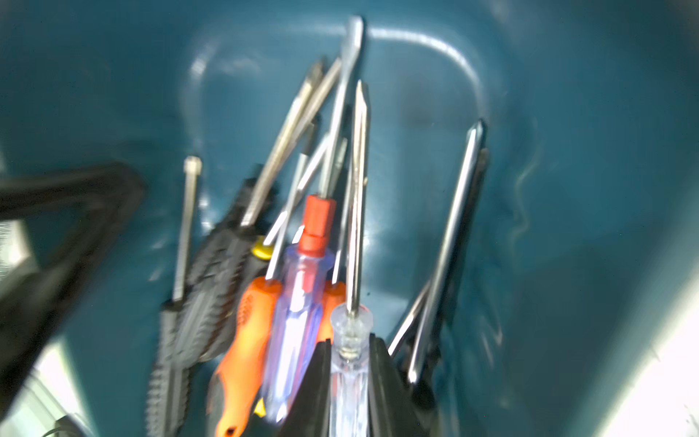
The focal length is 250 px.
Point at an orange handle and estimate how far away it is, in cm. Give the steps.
Location: (239, 372)
Edges: (227, 352), (264, 365)
Size in the image = sqrt((264 - 227)^2 + (365 - 352)^2) = 39 px
True size: about 1.9 cm
Distance from the camera = focal length * true size / size in the image = 250 * 1.9 / 39 = 12.2 cm
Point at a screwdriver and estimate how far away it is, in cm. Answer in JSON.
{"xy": [168, 389], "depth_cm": 12.6}
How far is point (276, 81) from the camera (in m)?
0.10
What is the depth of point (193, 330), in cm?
12.1
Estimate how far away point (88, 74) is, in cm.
8.3
